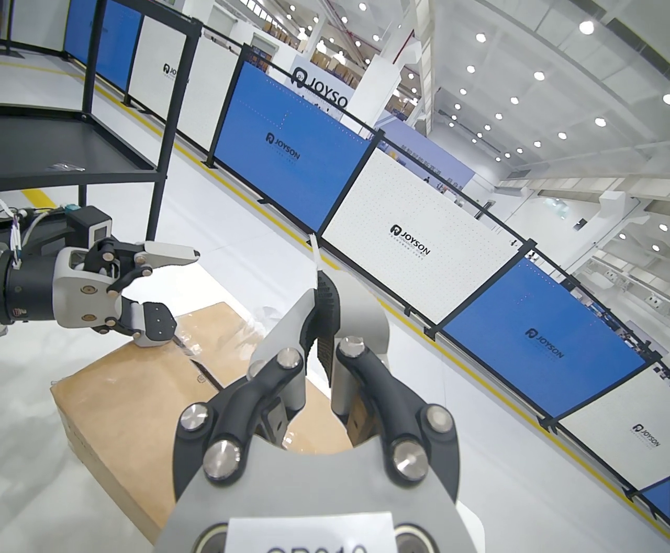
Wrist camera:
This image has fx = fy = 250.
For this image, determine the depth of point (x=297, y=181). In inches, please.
Approximately 89.8 inches.

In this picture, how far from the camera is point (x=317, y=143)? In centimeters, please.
Approximately 209.1 centimeters.

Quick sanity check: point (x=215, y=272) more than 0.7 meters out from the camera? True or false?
True.

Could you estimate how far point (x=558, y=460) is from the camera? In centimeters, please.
Approximately 197.0 centimeters.

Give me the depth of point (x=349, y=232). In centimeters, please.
Approximately 240.3 centimeters.

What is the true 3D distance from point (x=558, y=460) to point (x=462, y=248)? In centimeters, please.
Approximately 197.6 centimeters.

